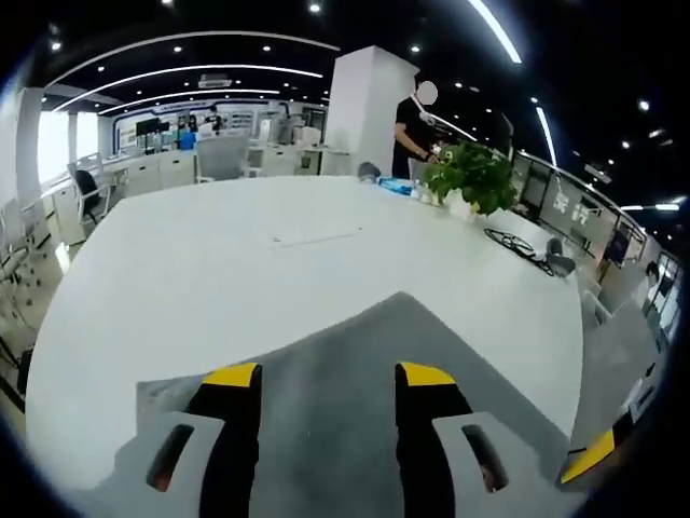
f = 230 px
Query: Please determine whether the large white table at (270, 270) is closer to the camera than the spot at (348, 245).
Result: Yes
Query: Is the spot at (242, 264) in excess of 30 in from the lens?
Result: No
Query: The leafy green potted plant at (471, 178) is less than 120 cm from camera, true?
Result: Yes
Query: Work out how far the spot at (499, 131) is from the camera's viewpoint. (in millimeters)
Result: 1519 mm
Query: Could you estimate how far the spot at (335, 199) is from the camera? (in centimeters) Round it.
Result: 72 cm
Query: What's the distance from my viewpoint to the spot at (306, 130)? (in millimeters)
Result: 2974 mm
